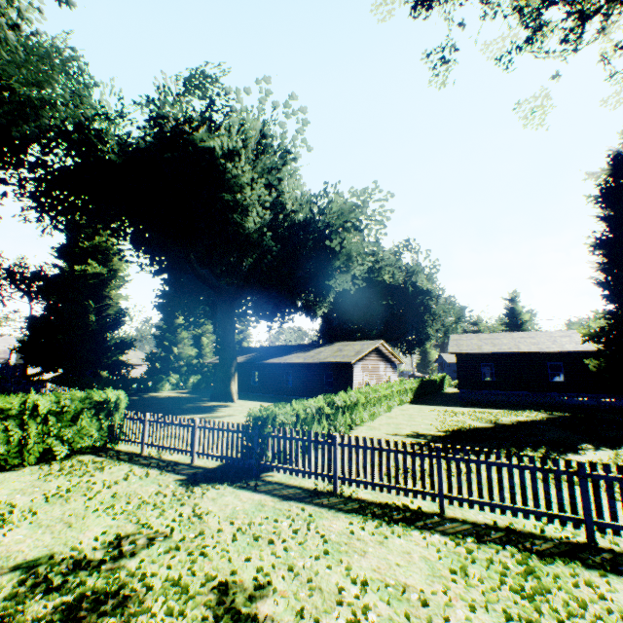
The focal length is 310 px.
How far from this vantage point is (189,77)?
2205 centimetres

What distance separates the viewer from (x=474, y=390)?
28578mm

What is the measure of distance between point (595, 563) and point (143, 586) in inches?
276

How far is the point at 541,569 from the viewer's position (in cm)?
477

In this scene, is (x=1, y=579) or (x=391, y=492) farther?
(x=391, y=492)

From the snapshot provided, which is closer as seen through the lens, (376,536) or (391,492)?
(376,536)

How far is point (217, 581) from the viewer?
457cm

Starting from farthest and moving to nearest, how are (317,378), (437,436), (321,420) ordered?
(317,378) → (437,436) → (321,420)

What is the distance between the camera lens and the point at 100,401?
11547 mm

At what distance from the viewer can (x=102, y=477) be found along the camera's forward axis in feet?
28.9

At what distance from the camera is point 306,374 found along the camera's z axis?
101 ft

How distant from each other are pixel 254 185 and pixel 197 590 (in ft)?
66.7

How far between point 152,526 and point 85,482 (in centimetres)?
390

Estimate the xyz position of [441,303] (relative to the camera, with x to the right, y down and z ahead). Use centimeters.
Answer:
(1821, -116, 4366)

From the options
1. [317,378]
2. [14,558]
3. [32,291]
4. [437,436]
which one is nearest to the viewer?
[14,558]

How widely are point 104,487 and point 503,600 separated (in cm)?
884

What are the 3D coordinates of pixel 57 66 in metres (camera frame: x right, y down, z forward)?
(-13.53, -13.07, 16.62)

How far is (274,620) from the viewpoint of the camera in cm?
387

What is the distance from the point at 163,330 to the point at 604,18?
154 feet

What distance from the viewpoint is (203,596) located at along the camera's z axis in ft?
14.0

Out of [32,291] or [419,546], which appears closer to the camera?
[419,546]

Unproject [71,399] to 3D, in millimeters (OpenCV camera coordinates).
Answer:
(-8142, 2989, 10570)

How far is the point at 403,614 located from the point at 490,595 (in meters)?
1.30
